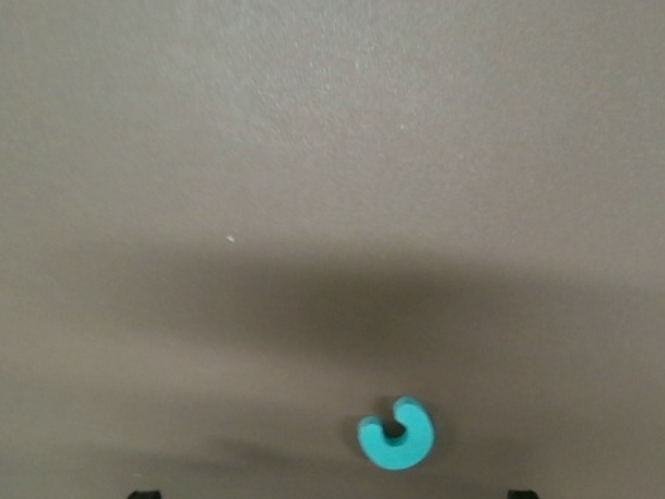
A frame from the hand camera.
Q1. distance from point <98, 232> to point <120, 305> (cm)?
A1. 2.5 cm

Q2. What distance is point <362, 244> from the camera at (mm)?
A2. 192 mm

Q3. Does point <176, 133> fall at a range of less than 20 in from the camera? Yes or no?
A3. yes

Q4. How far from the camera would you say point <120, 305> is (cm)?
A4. 19.6 cm

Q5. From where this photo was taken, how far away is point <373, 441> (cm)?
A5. 19.5 cm

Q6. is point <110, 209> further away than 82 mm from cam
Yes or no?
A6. yes

